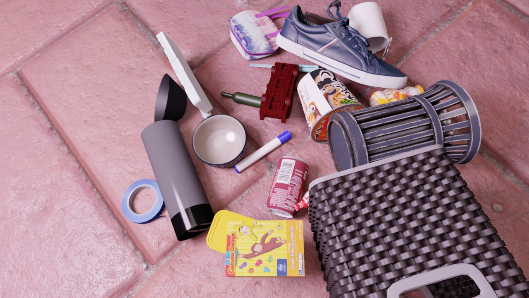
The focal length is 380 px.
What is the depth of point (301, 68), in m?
0.888
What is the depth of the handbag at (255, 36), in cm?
91.7
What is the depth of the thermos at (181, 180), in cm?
78.0
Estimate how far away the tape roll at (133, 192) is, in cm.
80.3
